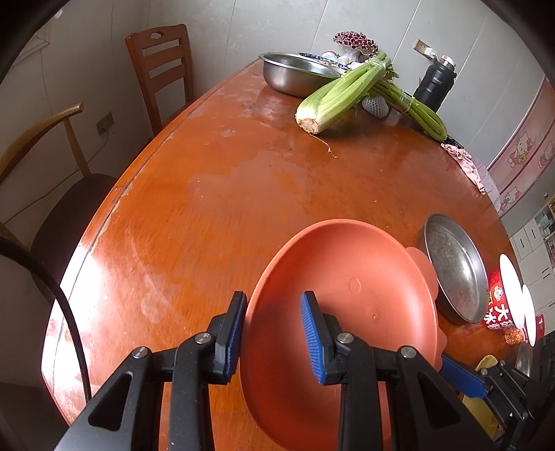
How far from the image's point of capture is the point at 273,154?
21.6 centimetres

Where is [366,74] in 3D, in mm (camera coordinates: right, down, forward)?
(157, -292, 258)

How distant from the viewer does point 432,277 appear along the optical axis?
13.6cm

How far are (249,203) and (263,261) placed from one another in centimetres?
5.3

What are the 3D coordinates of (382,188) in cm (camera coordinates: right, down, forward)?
(12.9, -6.6, 23.0)

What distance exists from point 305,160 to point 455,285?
22.9 centimetres

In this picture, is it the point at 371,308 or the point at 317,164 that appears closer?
the point at 371,308

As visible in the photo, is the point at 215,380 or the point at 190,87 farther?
the point at 190,87

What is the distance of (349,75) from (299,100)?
0.106m

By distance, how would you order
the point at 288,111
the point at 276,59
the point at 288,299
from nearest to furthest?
the point at 288,299
the point at 288,111
the point at 276,59

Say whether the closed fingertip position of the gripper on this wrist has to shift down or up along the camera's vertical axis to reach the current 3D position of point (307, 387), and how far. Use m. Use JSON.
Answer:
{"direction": "down", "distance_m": 0.049}

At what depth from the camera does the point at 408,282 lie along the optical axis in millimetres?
139

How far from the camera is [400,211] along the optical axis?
21.6cm

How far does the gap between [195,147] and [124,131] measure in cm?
102.4

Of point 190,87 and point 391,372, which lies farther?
point 190,87

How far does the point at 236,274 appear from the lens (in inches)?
5.50

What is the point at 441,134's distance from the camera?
438mm

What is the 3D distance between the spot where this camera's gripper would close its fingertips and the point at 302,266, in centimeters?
2.7

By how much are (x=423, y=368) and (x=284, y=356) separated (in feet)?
0.250

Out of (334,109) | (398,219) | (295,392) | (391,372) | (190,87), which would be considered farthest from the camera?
(190,87)

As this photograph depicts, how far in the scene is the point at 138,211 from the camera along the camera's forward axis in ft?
0.486

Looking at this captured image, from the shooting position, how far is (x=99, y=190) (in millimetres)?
476

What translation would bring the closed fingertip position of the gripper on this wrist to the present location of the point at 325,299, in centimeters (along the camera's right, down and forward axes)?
(3.4, 0.4, 1.0)

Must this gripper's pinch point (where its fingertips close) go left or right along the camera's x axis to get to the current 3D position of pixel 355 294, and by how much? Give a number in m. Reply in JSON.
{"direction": "right", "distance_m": 0.059}

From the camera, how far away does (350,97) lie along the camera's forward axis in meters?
0.230

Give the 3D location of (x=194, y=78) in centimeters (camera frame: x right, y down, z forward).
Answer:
(-42.8, -86.5, 82.0)

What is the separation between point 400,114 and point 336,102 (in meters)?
0.457
